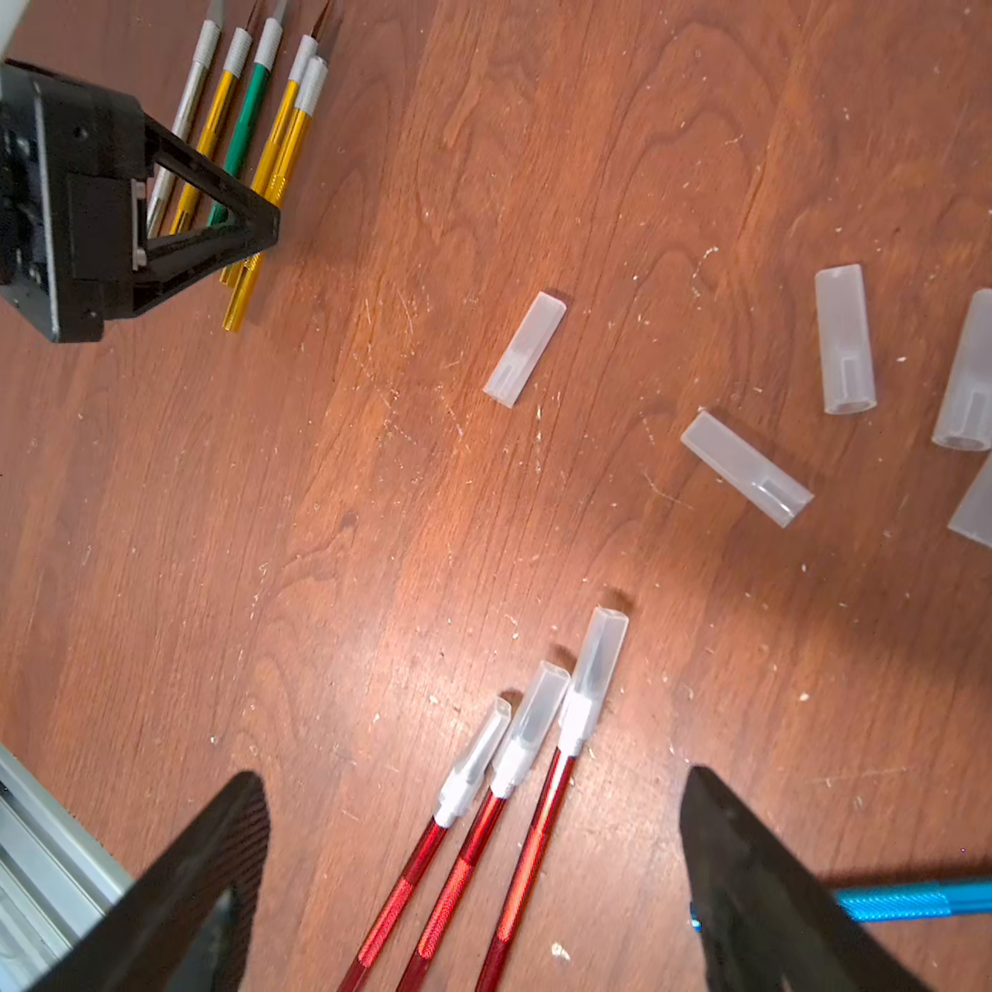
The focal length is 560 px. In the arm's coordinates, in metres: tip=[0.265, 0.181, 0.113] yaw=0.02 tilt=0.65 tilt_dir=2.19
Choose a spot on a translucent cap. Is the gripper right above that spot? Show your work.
Translucent cap: pixel (461, 787)
Going straight down, the gripper lands at: (594, 670)
Error right in the picture ≈ -0.051 m
Error up in the picture ≈ -0.046 m
Picture right, in the arm's axes = (cos(yaw), sin(yaw)) = (cos(0.02), sin(0.02)) = (1.000, 0.020)
Picture up, in the arm's axes = (-sin(yaw), cos(yaw)) = (-0.020, 1.000)
Move = error right × picture right + error up × picture up = -0.051 × (1.000, 0.020) + (-0.046) × (-0.020, 1.000) = (-0.050, -0.047) m
New position = tip + move = (0.265, 0.181) + (-0.050, -0.047) = (0.215, 0.134) m
Distance to move = √((-0.050)² + (-0.047)²) = 0.069 m
Lined up (within 0.02 m)? 0.069 ≥ 0.02, so no
